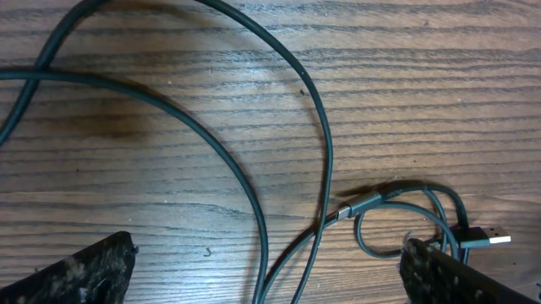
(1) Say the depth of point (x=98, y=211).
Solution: Its depth is about 13.0 cm.
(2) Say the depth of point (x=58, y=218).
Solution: Its depth is about 12.6 cm.
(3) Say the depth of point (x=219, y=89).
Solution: Its depth is about 12.7 cm.
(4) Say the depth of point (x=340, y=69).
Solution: Its depth is about 13.9 cm.
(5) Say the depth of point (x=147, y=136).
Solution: Its depth is about 12.5 cm.
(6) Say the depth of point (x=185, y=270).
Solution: Its depth is about 15.2 cm.
